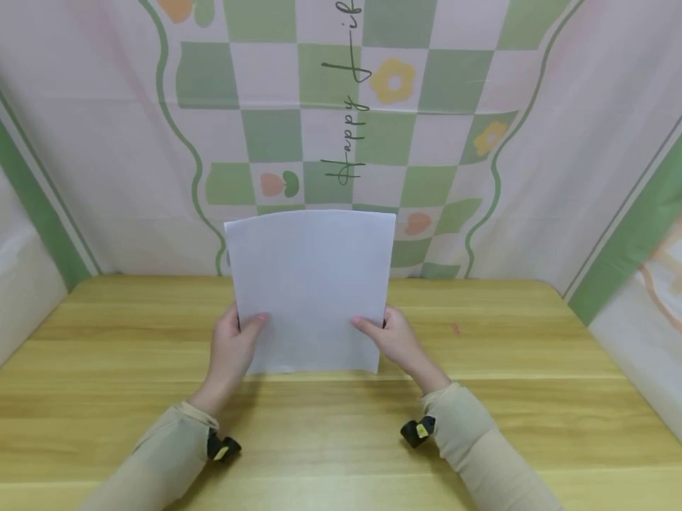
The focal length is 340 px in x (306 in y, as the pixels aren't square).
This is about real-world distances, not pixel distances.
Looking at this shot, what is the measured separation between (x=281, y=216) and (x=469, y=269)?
1.683 feet

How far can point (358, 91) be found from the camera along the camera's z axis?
471mm

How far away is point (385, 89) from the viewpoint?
0.458 m

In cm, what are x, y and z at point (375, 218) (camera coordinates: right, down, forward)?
(4.2, -4.9, 40.3)

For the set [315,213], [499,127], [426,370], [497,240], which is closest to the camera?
[315,213]

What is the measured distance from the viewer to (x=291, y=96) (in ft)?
1.572

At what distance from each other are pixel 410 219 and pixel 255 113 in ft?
1.056

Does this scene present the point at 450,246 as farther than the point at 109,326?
Yes

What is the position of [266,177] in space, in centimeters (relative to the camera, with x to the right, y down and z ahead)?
(-12.3, -14.3, 56.2)

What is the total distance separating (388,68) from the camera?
1.452ft

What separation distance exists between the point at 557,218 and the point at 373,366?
1.479 ft

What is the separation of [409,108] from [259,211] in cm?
30.8

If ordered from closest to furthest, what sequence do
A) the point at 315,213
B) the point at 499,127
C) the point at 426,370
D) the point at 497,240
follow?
the point at 315,213 → the point at 426,370 → the point at 499,127 → the point at 497,240

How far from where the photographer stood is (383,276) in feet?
1.472

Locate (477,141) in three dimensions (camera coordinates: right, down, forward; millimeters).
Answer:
(211, -196, 522)

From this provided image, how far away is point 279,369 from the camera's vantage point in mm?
533

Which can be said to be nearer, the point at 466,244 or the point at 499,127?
the point at 499,127

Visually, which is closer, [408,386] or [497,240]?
[408,386]

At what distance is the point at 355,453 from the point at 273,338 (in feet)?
0.655

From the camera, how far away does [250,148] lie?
524 mm

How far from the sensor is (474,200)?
2.013 ft

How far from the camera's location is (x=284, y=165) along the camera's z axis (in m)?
0.549

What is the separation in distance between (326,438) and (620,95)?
67.4 centimetres
